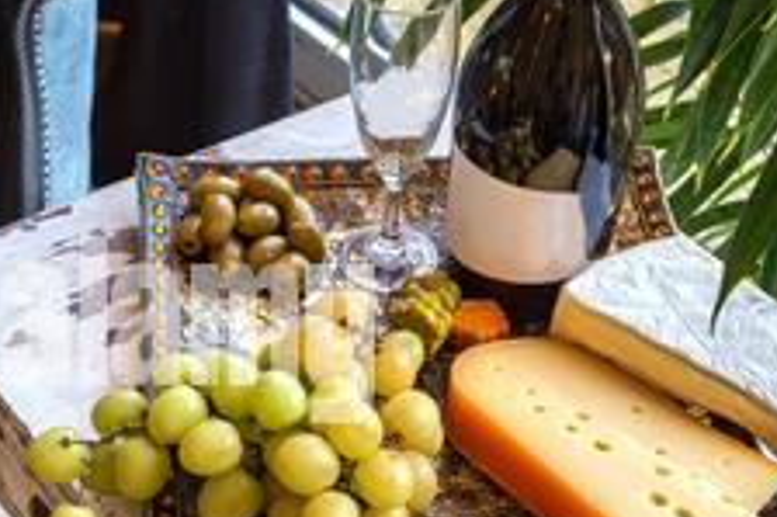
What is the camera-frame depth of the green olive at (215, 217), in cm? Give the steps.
Opposite edges: (217, 193), (214, 249)
Actual span across the view ≈ 4.0 cm
Span in pixels = √((217 - 214)² + (249 - 193)²) = 56 px
Focal length ≈ 1610 px
Depth = focal length × actual span / span in pixels = 1610 × 4.0 / 56 = 115.0 cm
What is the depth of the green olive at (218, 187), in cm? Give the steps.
Opposite edges: (189, 190), (241, 183)
Actual span across the view ≈ 3.8 cm
Span in pixels = √((241 - 189)² + (190 - 183)²) = 52 px
Depth = focal length × actual span / span in pixels = 1610 × 3.8 / 52 = 117.7 cm
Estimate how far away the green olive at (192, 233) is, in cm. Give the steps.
Opposite edges: (186, 212), (193, 261)
Actual span across the view ≈ 3.6 cm
Span in pixels = √((193 - 186)² + (261 - 212)²) = 49 px
Depth = focal length × actual span / span in pixels = 1610 × 3.6 / 49 = 118.3 cm
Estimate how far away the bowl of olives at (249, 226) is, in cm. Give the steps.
Opposite edges: (171, 234), (326, 234)
Actual span across the view ≈ 11.1 cm
Span in pixels = 326 - 171 = 155 px
Depth = focal length × actual span / span in pixels = 1610 × 11.1 / 155 = 115.3 cm
